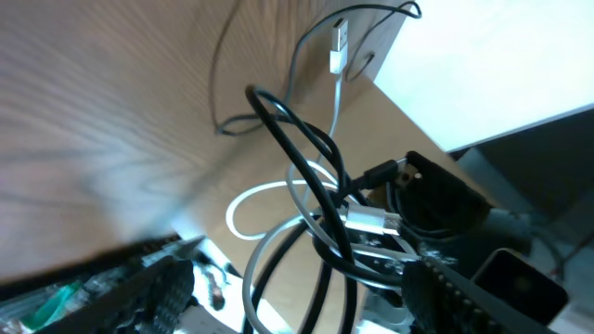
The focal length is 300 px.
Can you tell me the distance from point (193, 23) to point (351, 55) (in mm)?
436

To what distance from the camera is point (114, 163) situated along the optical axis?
0.291 m

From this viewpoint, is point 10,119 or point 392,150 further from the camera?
point 392,150

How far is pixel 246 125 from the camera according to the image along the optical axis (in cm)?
47.8

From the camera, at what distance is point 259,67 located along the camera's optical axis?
35.2 centimetres

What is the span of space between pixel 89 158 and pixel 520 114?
794 mm

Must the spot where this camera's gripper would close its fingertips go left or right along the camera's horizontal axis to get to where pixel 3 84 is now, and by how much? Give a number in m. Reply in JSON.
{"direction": "left", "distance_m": 0.155}

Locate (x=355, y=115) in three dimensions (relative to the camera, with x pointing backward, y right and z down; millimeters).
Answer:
(-1080, 203, -185)

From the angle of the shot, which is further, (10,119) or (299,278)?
(299,278)

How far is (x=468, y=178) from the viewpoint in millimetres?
1082

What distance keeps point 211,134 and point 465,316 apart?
1.237ft

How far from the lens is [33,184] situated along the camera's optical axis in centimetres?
23.1

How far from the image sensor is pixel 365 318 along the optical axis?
31.7cm

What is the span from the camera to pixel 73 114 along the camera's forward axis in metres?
0.207

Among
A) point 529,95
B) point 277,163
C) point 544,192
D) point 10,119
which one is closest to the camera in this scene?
point 10,119

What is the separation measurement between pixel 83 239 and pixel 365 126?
89.7cm

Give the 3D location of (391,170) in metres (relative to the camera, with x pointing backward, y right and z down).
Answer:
(-0.216, 0.066, 0.002)

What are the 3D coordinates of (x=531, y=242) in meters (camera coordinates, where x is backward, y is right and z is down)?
(-0.251, 0.195, 0.063)

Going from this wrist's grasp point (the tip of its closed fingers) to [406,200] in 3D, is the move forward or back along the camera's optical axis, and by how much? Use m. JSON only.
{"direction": "forward", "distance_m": 0.111}

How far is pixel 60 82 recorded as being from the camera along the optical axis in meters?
0.179

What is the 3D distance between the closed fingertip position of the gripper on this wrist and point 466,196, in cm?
15.4

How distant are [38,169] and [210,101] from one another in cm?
16.4

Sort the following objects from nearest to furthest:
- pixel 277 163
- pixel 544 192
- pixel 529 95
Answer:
pixel 529 95 < pixel 277 163 < pixel 544 192

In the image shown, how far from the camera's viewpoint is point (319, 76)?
0.557 metres

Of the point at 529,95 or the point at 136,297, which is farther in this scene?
the point at 529,95

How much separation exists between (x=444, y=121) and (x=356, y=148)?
29.3cm

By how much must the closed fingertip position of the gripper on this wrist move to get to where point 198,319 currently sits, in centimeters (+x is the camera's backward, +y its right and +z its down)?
(-38.5, -16.1, 21.1)
